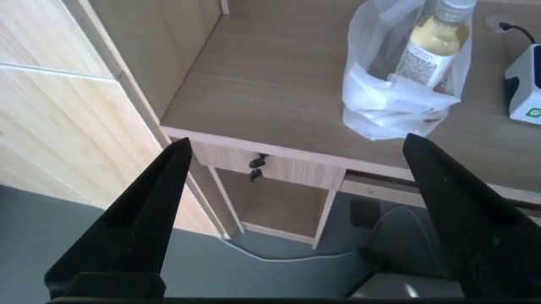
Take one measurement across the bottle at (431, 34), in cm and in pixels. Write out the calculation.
Actual span ≈ 6.2 cm
Edge pixels: (415, 27), (460, 47)
Apparent span = √((460 − 415)² + (47 − 27)²) = 49 px
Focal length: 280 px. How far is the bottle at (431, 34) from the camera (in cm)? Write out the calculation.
Depth = focal length × actual span ÷ apparent span = 280 × 6.2 ÷ 49 = 35.4 cm
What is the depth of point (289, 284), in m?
1.006
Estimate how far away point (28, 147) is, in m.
0.664
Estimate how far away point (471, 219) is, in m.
0.088
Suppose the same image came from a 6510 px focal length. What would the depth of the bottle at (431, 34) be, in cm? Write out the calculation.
Depth = focal length × actual span ÷ apparent span = 6510 × 6.2 ÷ 49 = 823.7 cm
